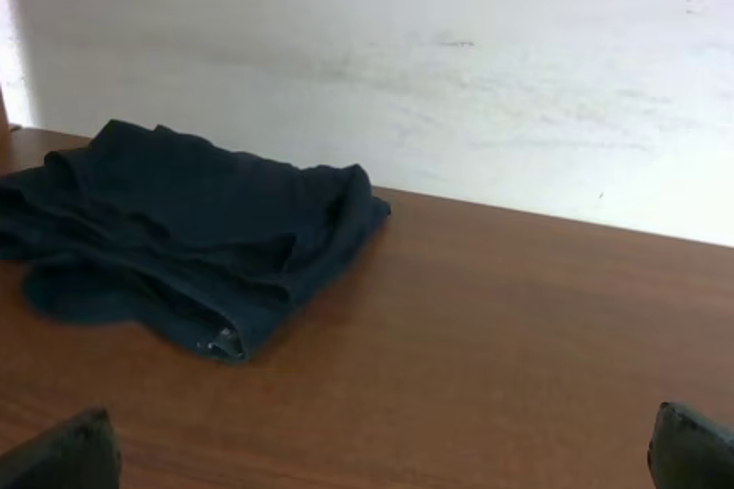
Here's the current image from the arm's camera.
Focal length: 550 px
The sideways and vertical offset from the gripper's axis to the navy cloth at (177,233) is 16 cm to the left and 10 cm down.
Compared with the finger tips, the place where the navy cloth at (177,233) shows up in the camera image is higher.
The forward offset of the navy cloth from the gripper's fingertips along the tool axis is 30 cm.
